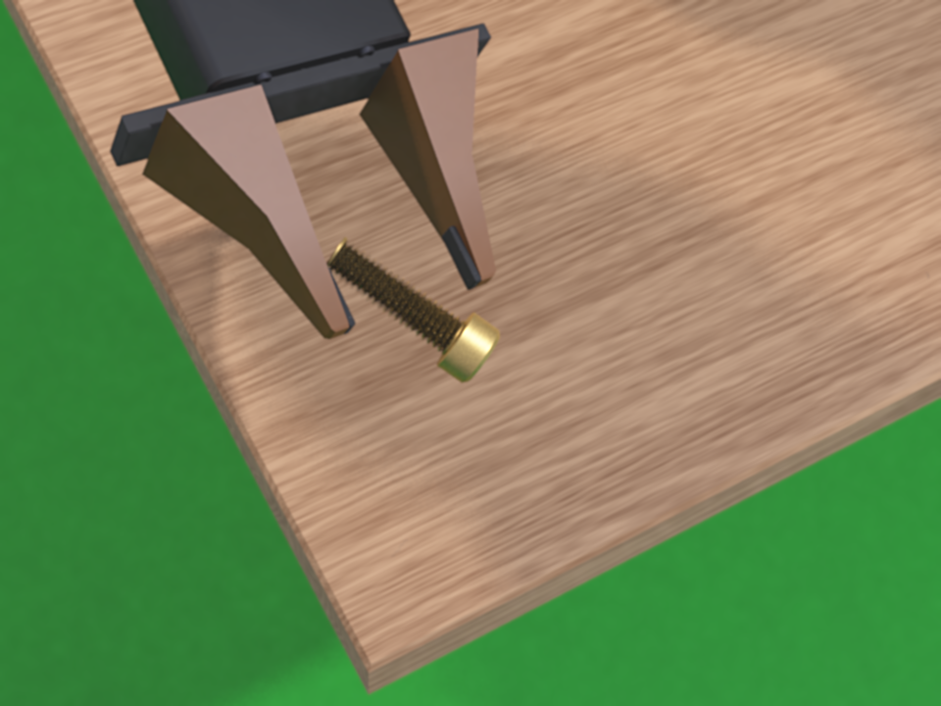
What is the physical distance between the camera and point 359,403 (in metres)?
0.562

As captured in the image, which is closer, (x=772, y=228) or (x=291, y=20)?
(x=291, y=20)

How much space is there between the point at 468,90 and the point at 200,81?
7.8cm

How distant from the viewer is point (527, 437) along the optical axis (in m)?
0.559

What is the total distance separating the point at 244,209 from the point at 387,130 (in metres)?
0.062

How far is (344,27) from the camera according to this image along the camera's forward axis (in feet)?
1.454

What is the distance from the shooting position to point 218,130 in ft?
1.356

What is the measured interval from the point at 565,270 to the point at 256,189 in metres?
0.203

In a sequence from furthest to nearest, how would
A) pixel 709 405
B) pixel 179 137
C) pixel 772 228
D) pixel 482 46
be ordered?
pixel 772 228
pixel 709 405
pixel 482 46
pixel 179 137

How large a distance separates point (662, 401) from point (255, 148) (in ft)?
0.701

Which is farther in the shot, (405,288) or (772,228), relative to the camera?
(772,228)

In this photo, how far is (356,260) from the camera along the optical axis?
429 mm

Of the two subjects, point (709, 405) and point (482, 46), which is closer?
point (482, 46)

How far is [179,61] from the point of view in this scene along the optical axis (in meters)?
0.435

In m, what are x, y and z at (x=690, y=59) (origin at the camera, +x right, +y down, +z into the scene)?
(0.093, -0.125, 0.649)

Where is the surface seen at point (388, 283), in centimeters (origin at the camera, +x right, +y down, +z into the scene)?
(-2.3, -2.0, 43.2)

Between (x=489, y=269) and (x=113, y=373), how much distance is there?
1095 millimetres

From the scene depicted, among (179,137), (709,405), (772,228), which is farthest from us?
(772,228)

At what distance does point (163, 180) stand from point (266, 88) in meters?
0.040

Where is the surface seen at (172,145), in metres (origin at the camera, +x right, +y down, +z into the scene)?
(-0.082, -0.057, 0.419)

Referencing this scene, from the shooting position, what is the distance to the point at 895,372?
1.909ft

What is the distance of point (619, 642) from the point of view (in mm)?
1382

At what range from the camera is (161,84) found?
2.054 ft
